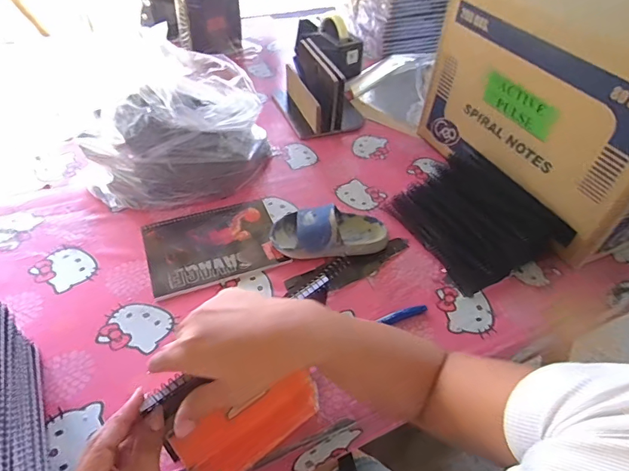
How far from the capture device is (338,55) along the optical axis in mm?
1018

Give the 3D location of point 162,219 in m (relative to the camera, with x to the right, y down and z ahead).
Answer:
(-0.249, -0.026, 0.694)

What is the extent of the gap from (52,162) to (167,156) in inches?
10.88

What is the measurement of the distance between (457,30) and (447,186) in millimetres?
265

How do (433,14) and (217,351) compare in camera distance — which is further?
(433,14)

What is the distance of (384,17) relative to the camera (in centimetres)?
107.2

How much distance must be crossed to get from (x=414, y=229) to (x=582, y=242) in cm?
24.3

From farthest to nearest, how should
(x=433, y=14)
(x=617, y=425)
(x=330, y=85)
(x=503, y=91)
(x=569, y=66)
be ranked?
(x=433, y=14)
(x=330, y=85)
(x=503, y=91)
(x=569, y=66)
(x=617, y=425)

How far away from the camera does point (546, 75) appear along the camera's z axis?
591 mm

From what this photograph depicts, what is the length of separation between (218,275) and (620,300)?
58.0cm

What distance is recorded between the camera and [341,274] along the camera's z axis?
2.024 feet

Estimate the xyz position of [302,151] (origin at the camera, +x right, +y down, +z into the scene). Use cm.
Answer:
(-2.4, -16.5, 83.4)

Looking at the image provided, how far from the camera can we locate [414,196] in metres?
0.725

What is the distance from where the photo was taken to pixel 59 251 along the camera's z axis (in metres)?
0.630

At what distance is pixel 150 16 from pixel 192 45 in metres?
0.330

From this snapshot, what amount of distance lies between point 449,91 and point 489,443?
64.6cm

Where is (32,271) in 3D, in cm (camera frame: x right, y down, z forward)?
(-40.1, 5.1, 60.3)

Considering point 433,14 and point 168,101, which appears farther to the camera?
point 433,14

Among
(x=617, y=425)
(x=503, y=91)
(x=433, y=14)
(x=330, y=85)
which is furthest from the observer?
(x=433, y=14)

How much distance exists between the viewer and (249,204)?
71.5 cm

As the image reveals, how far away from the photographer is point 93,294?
583 mm

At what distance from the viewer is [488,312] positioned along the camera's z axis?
58.4 centimetres
